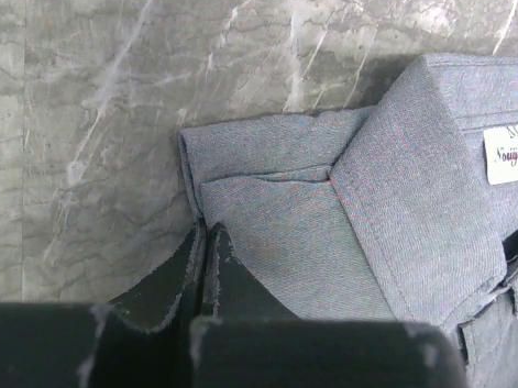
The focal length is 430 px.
1. Where should a highlight box go to cover the small tag near (513, 146), left or right?
Right.
2. The cloth near (364, 212) lands on which side, left or right, if the image is flipped top-to-bottom?
Right.
